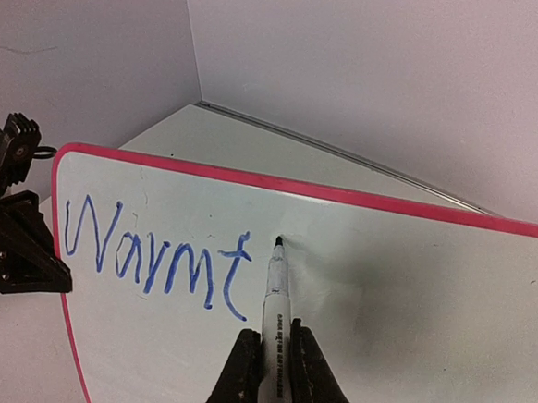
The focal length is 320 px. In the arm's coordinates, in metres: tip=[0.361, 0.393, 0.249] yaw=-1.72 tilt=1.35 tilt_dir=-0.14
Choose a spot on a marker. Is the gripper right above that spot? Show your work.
Marker: pixel (275, 386)
Going straight down, the gripper lands at: (279, 341)
Error right in the picture ≈ -0.001 m
Error up in the picture ≈ -0.018 m
Picture right, in the arm's axes = (cos(yaw), sin(yaw)) = (cos(-1.72), sin(-1.72)) = (-0.149, -0.989)
Picture up, in the arm's axes = (-sin(yaw), cos(yaw)) = (0.989, -0.149)
Move = error right · picture right + error up · picture up = -0.001 · (-0.149, -0.989) + (-0.018) · (0.989, -0.149) = (-0.018, 0.004) m
Goal = tip + move = (0.361, 0.393) + (-0.018, 0.004) = (0.343, 0.397) m
Length of the move = √((-0.018)² + 0.004²) = 0.018 m
Lined up (within 0.02 m)? 0.018 < 0.02, so yes
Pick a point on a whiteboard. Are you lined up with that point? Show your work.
Whiteboard: pixel (414, 308)
Going straight down, the gripper lands at: (279, 341)
Error right in the picture ≈ 0.063 m
Error up in the picture ≈ 0.024 m
Picture right, in the arm's axes = (cos(yaw), sin(yaw)) = (cos(-1.72), sin(-1.72)) = (-0.149, -0.989)
Picture up, in the arm's axes = (-sin(yaw), cos(yaw)) = (0.989, -0.149)
Move = error right · picture right + error up · picture up = 0.063 · (-0.149, -0.989) + 0.024 · (0.989, -0.149) = (0.014, -0.066) m
Goal = tip + move = (0.361, 0.393) + (0.014, -0.066) = (0.375, 0.327) m
Length of the move = √(0.014² + (-0.066)²) = 0.067 m
Lined up (within 0.02 m)? 0.067 ≥ 0.02, so no
